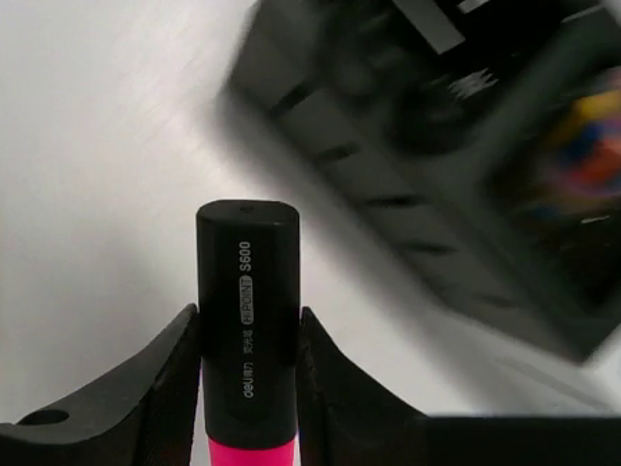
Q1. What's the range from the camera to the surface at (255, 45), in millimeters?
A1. 226

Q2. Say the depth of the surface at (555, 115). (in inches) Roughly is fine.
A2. 8

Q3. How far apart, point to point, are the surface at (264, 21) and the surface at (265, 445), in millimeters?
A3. 145

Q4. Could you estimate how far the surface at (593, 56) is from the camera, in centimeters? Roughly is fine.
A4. 21

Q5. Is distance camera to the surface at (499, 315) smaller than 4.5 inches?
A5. No

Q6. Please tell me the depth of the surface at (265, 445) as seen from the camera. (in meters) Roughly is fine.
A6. 0.15

